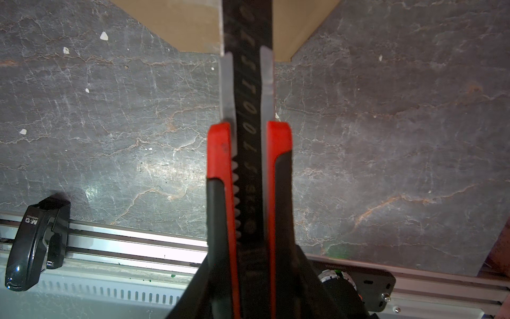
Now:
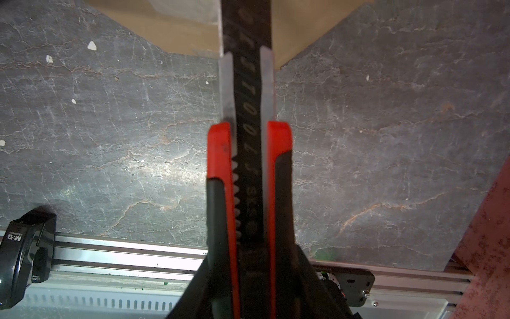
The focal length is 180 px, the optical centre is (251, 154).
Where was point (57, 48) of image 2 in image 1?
[73, 40]
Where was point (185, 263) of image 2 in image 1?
[192, 256]
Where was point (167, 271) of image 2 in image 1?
[174, 263]
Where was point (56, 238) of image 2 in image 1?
[70, 225]
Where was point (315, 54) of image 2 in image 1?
[323, 35]
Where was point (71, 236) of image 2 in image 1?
[84, 224]
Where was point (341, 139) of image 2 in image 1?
[353, 125]
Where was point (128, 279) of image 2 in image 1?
[136, 270]
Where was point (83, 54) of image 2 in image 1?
[95, 45]
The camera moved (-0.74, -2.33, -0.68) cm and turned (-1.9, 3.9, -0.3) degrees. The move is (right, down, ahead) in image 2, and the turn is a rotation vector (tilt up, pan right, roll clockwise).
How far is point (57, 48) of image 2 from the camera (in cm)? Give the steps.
Match in image 1: (73, 40)
Lens distortion: small, but non-square pixels can throw off triangulation
Depth: about 19.3 cm
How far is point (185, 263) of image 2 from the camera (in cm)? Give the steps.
Match in image 1: (192, 256)
Lens distortion: small, but non-square pixels can throw off triangulation
Depth: about 28.2 cm
